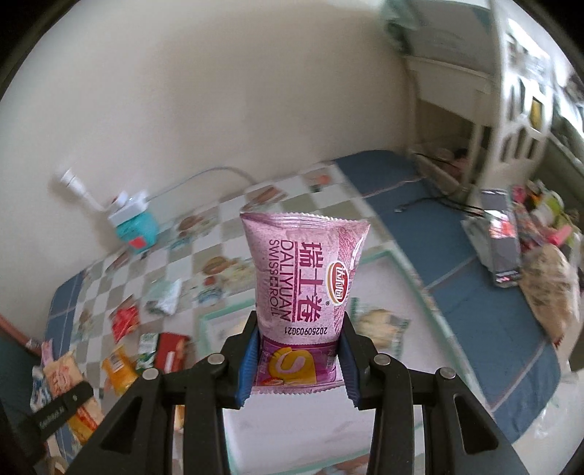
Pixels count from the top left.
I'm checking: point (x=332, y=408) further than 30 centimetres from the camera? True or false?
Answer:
False
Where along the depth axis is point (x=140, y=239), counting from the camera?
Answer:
43.4 centimetres
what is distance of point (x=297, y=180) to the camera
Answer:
49.1 centimetres
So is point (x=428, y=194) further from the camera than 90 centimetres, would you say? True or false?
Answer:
False
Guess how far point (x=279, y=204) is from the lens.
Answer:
46.0 centimetres
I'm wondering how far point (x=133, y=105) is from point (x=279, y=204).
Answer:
39.5 centimetres
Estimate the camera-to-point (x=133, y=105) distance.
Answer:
28.4 centimetres
